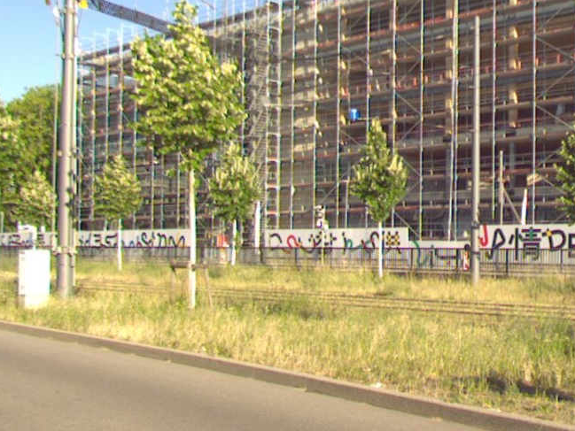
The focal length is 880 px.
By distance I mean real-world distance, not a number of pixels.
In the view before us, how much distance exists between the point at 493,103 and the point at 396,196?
21.2m

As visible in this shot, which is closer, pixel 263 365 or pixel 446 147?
pixel 263 365

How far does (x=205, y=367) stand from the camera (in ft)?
34.2

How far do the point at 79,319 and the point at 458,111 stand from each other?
44298 mm

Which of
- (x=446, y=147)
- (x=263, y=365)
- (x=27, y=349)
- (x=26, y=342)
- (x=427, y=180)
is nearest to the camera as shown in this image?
(x=263, y=365)

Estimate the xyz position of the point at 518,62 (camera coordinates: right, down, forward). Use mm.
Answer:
(17273, -11240, 64378)

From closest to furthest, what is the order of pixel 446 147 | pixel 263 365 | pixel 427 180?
pixel 263 365, pixel 446 147, pixel 427 180

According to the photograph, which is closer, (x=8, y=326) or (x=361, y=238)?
(x=8, y=326)

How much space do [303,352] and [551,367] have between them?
11.4 ft

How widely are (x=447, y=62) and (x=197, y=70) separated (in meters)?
44.6

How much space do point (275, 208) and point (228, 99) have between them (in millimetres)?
55465

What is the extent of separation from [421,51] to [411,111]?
5.19 meters

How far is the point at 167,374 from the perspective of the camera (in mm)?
10448

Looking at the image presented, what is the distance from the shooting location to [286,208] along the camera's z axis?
2837 inches

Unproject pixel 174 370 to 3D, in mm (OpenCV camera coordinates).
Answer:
(-1260, 1753, 10760)

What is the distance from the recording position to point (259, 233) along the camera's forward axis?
7462cm

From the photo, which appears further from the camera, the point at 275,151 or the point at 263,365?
the point at 275,151

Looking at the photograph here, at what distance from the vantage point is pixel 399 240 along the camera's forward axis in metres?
57.6

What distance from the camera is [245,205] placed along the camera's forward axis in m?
42.5

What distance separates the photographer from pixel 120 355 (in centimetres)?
1236

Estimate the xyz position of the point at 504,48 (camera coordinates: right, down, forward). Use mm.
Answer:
(13506, -10175, 53718)

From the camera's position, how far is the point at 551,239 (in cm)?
4399

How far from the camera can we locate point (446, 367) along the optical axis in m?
9.31
